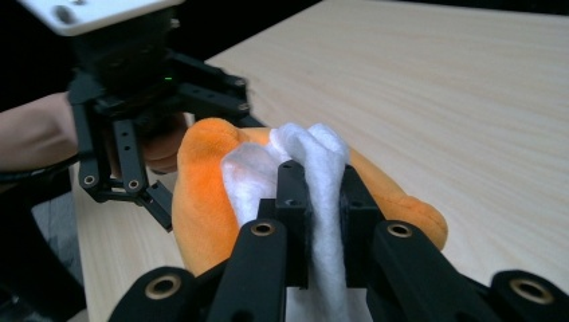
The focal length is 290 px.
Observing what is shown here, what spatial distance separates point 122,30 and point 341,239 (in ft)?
0.511

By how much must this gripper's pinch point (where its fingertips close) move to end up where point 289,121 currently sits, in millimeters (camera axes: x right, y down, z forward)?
(-3, -53, 234)

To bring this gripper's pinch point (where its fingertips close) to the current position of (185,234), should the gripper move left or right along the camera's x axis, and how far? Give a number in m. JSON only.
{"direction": "left", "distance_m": 0.042}

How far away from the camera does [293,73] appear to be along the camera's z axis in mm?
433

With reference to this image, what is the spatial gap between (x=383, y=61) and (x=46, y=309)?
2.007 ft

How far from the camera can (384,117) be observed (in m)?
0.309

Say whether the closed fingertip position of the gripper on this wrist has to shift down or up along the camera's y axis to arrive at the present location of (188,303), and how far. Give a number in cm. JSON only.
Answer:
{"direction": "down", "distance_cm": 1.8}

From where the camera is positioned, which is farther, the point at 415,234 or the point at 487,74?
the point at 487,74

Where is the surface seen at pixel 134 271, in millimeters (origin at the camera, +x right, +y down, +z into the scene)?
(-127, 94, 246)

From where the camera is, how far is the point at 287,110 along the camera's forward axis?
0.365m

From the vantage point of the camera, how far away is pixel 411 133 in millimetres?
282

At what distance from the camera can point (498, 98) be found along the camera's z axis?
286 mm

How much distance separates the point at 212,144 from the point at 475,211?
0.198 metres

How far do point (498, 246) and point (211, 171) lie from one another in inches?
7.60

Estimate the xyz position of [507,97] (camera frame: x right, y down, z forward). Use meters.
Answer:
(0.220, -0.063, 0.284)

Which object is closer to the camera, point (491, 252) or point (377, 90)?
point (491, 252)

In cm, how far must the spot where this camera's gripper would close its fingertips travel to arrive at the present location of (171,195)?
8.1

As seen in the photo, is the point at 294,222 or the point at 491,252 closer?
the point at 294,222

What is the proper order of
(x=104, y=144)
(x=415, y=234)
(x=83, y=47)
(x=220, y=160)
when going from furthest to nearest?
(x=104, y=144) → (x=83, y=47) → (x=220, y=160) → (x=415, y=234)

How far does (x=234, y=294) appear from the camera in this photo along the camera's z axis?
0.049m

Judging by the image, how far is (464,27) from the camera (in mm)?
402

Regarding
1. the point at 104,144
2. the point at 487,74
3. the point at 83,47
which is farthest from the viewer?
the point at 487,74

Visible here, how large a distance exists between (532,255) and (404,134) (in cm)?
13.8

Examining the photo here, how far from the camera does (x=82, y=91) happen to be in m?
0.175

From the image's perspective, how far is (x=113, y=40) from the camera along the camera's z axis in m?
0.154

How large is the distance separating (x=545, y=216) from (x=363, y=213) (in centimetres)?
19.8

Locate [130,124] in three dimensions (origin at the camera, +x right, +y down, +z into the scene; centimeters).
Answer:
(-9.2, -2.2, 17.3)
